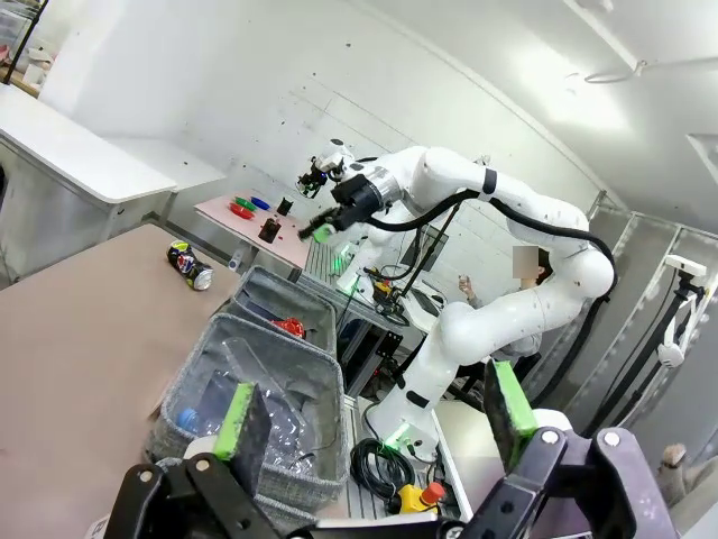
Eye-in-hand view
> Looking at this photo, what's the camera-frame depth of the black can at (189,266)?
0.8 m
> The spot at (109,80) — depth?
1.6 m
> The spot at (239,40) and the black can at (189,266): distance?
3.3 m
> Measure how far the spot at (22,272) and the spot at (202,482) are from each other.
2.2 m
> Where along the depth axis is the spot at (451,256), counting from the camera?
4.1 m
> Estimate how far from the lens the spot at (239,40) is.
3.2 m
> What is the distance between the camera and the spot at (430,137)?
3.7 m
